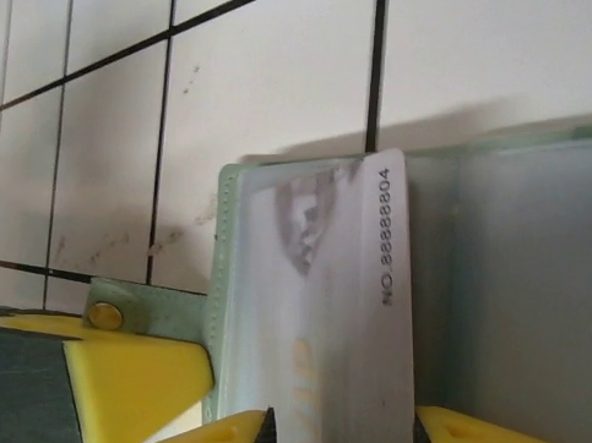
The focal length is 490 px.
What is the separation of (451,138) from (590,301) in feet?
0.147

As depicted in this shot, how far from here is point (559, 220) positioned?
89 millimetres

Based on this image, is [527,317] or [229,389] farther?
[229,389]

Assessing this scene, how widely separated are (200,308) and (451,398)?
0.291 ft

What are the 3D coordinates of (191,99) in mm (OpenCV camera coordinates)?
(-37, -44, 181)

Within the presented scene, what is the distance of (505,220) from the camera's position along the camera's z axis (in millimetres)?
96

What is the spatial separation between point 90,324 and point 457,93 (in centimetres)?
12.7

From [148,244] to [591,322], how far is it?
15.5 cm

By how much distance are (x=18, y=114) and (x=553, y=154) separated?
0.314 meters

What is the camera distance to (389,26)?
4.86 inches

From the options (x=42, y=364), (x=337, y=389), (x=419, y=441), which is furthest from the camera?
(x=42, y=364)

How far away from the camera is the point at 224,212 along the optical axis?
15.3cm

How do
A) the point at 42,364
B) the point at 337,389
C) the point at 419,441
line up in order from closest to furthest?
the point at 419,441, the point at 337,389, the point at 42,364

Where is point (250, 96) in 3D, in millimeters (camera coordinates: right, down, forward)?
(-14, -40, 158)

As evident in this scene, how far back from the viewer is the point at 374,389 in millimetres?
91

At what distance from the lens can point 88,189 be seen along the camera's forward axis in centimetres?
23.3

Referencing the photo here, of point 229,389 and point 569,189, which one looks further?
point 229,389

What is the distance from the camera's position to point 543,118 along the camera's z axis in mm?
94

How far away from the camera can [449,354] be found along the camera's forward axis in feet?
0.332

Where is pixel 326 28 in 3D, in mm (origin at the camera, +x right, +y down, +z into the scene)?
(9, -54, 138)

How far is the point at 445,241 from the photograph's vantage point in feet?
0.339

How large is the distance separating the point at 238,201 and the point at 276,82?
0.126 ft

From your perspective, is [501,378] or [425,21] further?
[425,21]
